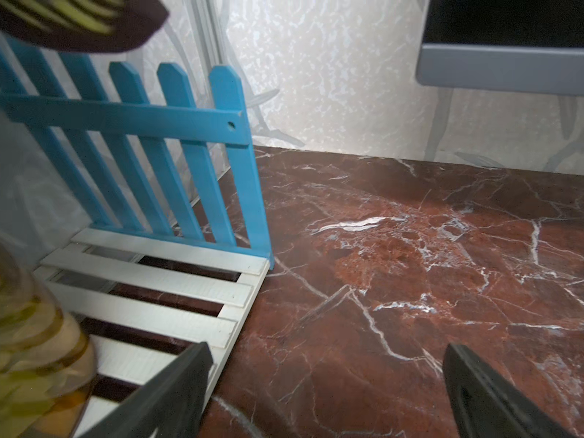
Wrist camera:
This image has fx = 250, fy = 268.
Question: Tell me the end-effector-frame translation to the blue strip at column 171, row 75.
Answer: Move the gripper 10.2 centimetres to the left, 9.4 centimetres up and 12.2 centimetres forward.

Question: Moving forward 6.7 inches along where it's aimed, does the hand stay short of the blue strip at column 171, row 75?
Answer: No

